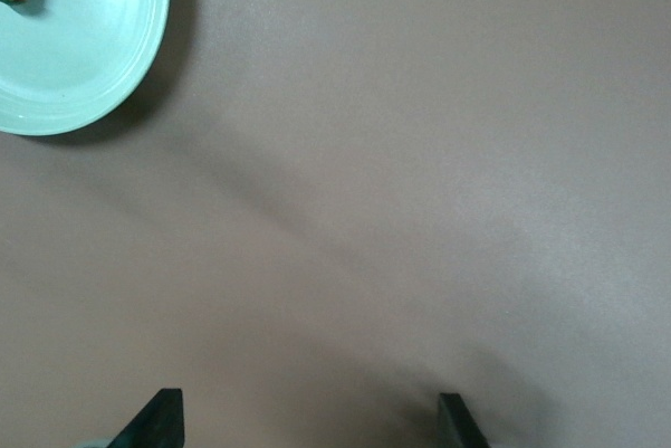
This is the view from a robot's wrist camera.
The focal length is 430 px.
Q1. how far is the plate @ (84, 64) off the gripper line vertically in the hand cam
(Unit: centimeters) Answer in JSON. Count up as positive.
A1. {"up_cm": 17.8}

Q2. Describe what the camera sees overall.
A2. The camera looks down at a plain greyish-brown surface that is mostly bare, with soft shadows across it. Part of a round, pale turquoise dish shows in the top left corner, with a bit of something dark at its edge. Two dark gripper fingers poke in along the bottom.

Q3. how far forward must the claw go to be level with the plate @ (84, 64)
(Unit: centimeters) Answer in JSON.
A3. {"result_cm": 14.1}

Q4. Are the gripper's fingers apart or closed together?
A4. The fingers are apart, with a wide gap between them.

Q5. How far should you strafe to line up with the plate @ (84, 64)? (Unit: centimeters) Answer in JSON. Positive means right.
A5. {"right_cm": -16.2}

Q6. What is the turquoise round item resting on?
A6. It is resting on a plain greyish-brown surface.

